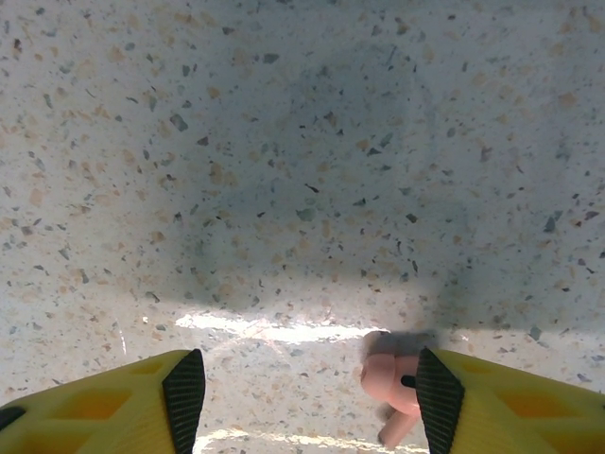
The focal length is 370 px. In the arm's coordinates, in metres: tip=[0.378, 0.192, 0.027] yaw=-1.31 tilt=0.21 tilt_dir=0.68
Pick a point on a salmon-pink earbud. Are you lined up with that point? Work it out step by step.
Salmon-pink earbud: at (389, 378)
Where the gripper would land: (313, 333)
Offset right in the picture ≈ 0.022 m
Offset up in the picture ≈ -0.008 m
Picture right, in the arm's axes = (cos(yaw), sin(yaw)) = (cos(-1.31), sin(-1.31)) = (0.258, -0.966)
Picture up, in the arm's axes = (-sin(yaw), cos(yaw)) = (0.966, 0.258)
Move = offset right × picture right + offset up × picture up = 0.022 × (0.258, -0.966) + (-0.008) × (0.966, 0.258) = (-0.002, -0.023) m
Target = tip + move = (0.378, 0.192) + (-0.002, -0.023) = (0.376, 0.169) m
Length of the move = √((-0.002)² + (-0.023)²) = 0.023 m
Lined up (within 0.02 m)? 0.023 ≥ 0.02, so no
